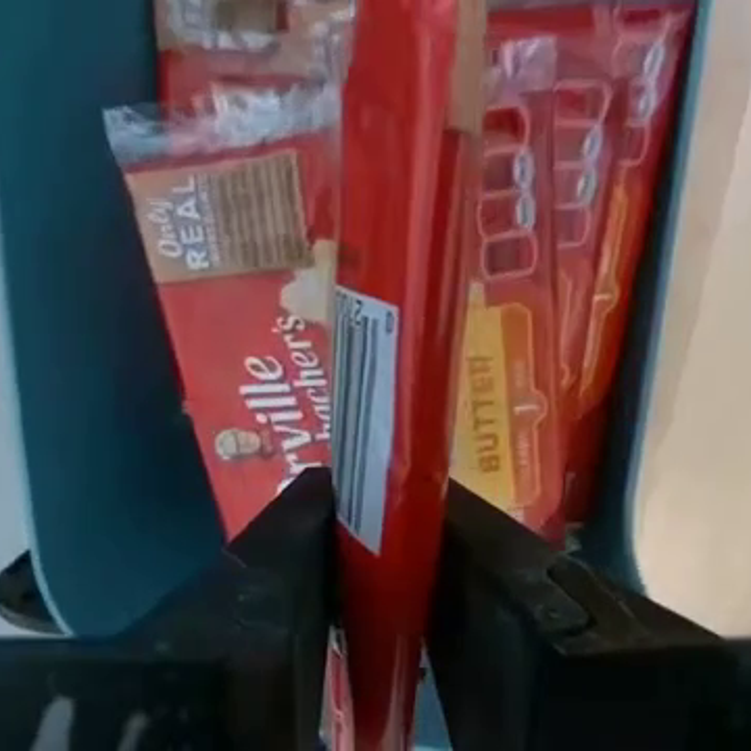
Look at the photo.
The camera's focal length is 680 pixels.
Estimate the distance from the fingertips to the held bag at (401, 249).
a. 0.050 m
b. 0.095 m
a.
